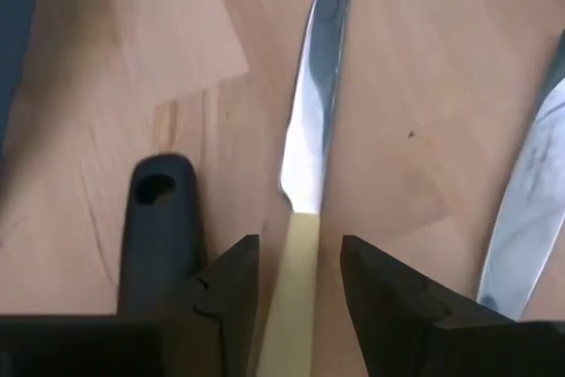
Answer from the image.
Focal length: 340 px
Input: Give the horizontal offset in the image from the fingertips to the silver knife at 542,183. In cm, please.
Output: right by 8.0
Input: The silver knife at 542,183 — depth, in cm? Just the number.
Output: 11.4
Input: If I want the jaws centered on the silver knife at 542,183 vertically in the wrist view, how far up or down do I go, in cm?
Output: up by 1.8
